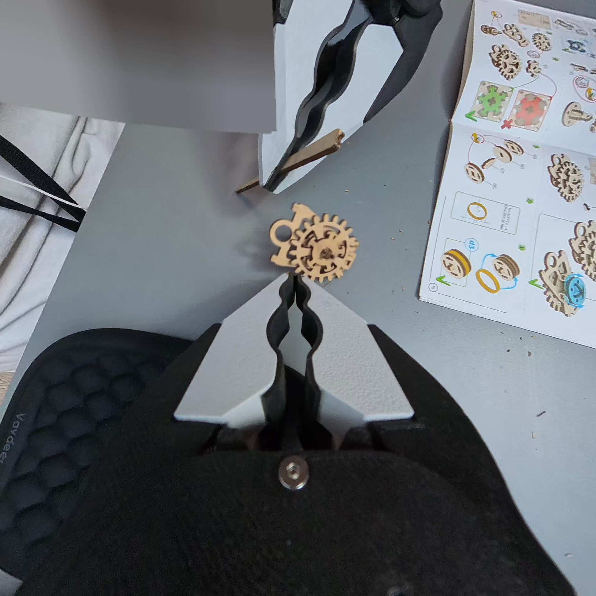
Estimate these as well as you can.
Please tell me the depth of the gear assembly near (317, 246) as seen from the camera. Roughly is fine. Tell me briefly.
Somewhere near 0.15 m.
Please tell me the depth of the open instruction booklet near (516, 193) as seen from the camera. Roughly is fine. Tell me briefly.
Somewhere near 0.19 m.
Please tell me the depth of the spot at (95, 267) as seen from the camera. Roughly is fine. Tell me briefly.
Somewhere near 0.17 m.
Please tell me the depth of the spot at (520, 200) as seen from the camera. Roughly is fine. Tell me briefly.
Somewhere near 0.19 m.
